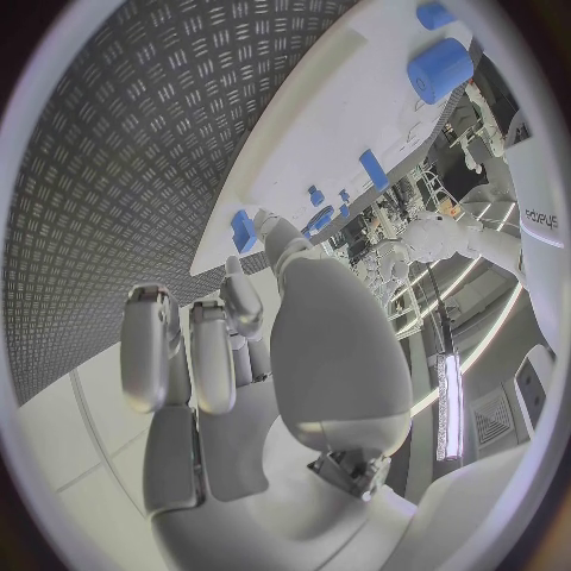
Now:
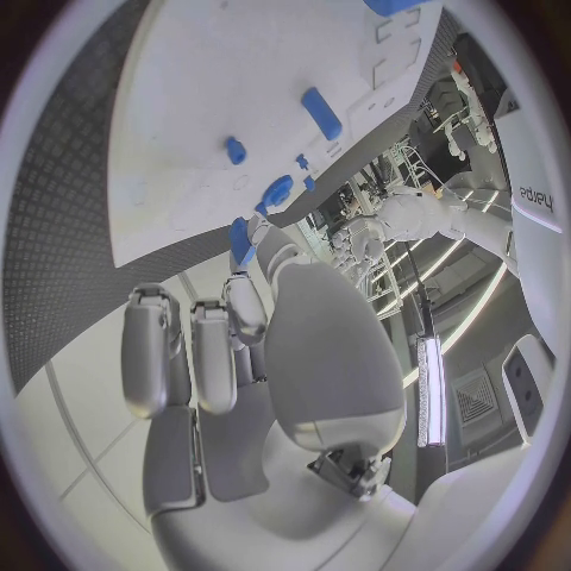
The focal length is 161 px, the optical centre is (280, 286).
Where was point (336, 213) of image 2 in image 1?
[356, 232]
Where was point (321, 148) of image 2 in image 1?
[360, 183]
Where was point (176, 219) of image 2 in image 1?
hidden
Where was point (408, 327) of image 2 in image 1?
[428, 348]
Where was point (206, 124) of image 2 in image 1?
[299, 173]
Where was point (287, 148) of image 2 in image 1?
[336, 186]
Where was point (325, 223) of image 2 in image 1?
[345, 241]
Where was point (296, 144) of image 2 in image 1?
[342, 182]
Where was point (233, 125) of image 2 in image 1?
[313, 174]
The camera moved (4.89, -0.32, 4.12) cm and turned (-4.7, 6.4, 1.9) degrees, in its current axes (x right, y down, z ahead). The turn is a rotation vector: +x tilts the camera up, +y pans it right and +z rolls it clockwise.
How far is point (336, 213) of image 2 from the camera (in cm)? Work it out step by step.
Same point in image 1: (356, 232)
Lens distortion: too large to triangulate
Estimated depth ≈ 193.2 cm
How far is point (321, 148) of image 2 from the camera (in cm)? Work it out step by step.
Same point in image 1: (360, 183)
Lens distortion: too large to triangulate
Estimated depth ≈ 21.6 cm
